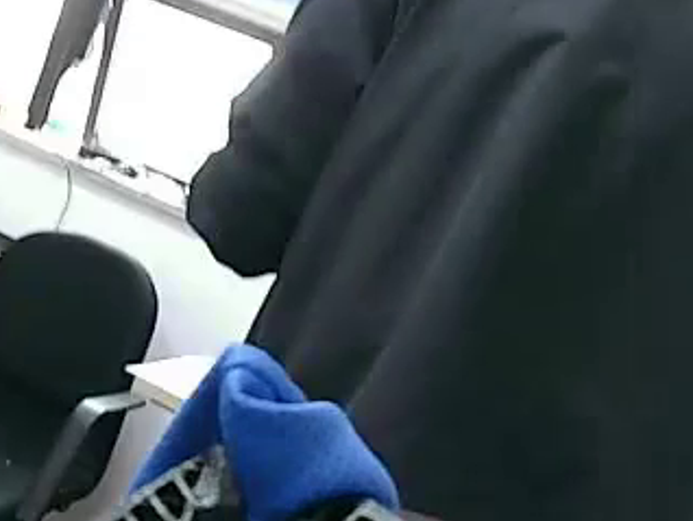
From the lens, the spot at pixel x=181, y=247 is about 2.00 metres away.
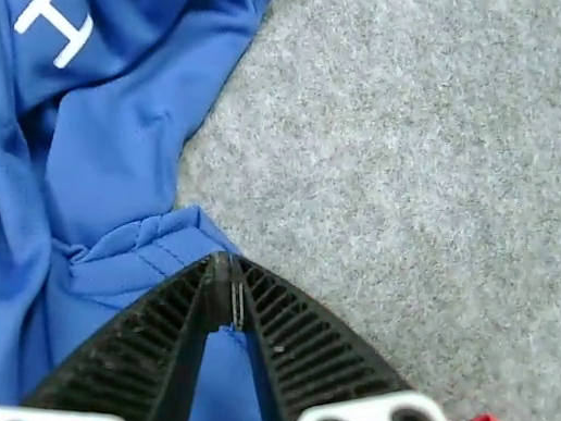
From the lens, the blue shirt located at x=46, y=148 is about 0.15 metres away.
